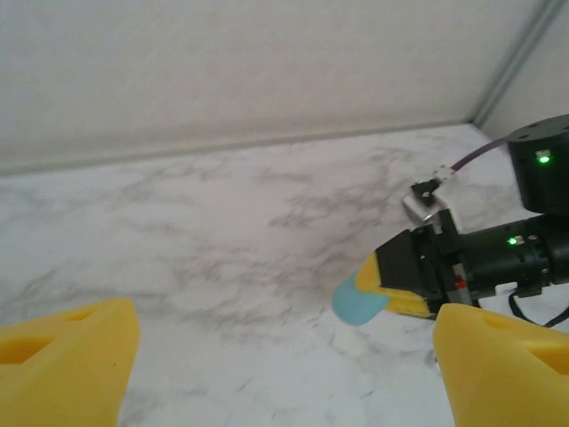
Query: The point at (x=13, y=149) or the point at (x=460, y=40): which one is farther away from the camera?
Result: point at (x=460, y=40)
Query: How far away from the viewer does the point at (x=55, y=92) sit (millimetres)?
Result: 446
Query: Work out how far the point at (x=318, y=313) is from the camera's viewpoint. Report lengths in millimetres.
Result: 401
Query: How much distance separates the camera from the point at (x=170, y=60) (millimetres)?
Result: 470
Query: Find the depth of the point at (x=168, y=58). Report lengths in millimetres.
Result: 467
